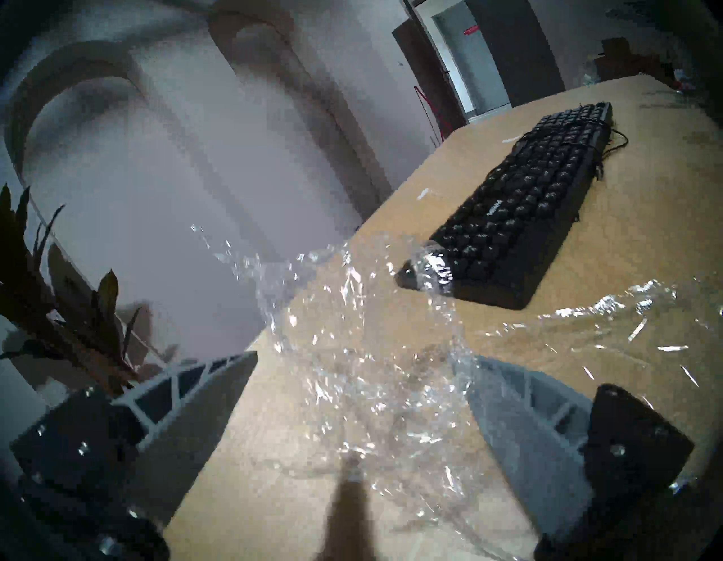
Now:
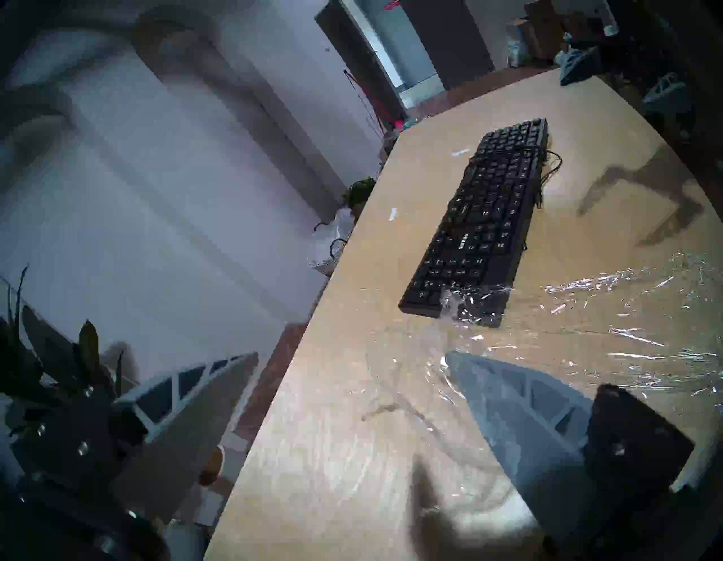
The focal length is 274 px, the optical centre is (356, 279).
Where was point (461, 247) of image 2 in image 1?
[491, 213]
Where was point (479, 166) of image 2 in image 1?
[531, 140]
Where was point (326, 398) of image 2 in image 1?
[278, 373]
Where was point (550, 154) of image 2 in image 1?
[615, 133]
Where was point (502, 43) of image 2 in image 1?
[578, 78]
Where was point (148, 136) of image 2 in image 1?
[211, 114]
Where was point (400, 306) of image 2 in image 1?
[399, 277]
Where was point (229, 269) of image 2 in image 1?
[265, 256]
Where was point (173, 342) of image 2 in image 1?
[195, 314]
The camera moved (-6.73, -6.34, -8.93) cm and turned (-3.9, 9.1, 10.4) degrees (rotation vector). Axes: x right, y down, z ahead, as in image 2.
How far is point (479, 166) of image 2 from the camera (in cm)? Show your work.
Same point in image 1: (531, 140)
Lens distortion: too large to triangulate
Estimated depth ≈ 47.1 cm
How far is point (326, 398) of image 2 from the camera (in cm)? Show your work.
Same point in image 1: (278, 373)
Lens distortion: small
Without the rotation = (278, 373) rotated by (3.9, -9.1, -10.4) degrees = (249, 374)
Shift in x = 249 − 326 = -77 px
Pixels from centre = 249 − 356 = -107 px
Depth = (focal length × move right − pixels from centre × move ahead) / shift = (274 × (-6.73) − (-107) × (-8.93)) / (-77) = (-1844.02 − 955.51) / (-77) = -2799.53 / (-77) = 36.4 cm
